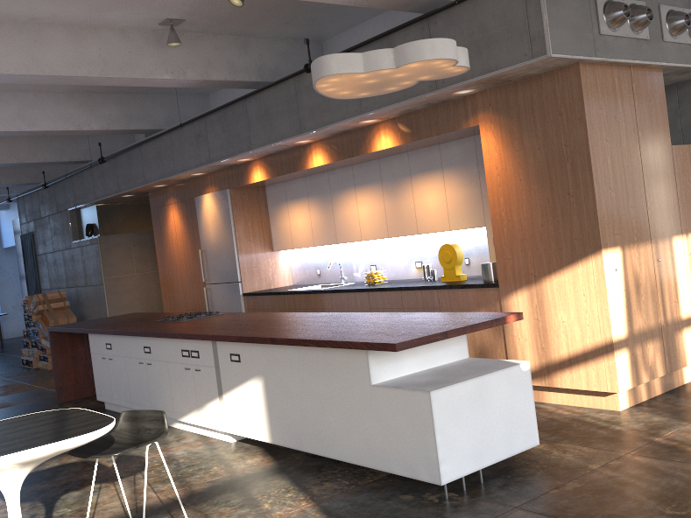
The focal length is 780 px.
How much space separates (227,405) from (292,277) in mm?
4363

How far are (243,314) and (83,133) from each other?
14.3 ft

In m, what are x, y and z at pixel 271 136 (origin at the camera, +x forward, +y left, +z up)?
(8.45, 0.81, 1.33)

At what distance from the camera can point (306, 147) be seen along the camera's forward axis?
879cm

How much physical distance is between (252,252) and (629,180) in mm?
5551

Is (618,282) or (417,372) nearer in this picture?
(417,372)

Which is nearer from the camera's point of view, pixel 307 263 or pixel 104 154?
pixel 307 263

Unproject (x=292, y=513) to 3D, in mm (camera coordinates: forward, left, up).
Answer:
(4696, 319, -1529)

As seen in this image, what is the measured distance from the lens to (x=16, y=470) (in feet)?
10.6

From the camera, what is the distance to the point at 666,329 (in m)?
6.37

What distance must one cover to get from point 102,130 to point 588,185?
23.3 feet

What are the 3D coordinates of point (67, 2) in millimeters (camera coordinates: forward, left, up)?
(6826, 2442, 2260)

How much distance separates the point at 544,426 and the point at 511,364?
1.12 m

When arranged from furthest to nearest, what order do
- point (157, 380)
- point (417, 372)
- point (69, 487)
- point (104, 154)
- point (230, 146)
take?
point (104, 154), point (230, 146), point (157, 380), point (69, 487), point (417, 372)

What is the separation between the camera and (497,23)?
5.82 metres

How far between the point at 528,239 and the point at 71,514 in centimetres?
402

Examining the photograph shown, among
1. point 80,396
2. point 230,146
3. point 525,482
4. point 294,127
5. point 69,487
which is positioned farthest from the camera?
point 80,396

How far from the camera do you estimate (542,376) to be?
6.49 m

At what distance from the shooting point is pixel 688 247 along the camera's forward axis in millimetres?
6663

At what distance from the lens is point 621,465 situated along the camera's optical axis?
4.78m

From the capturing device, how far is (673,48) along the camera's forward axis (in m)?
6.51

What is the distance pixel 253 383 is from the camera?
20.0 feet
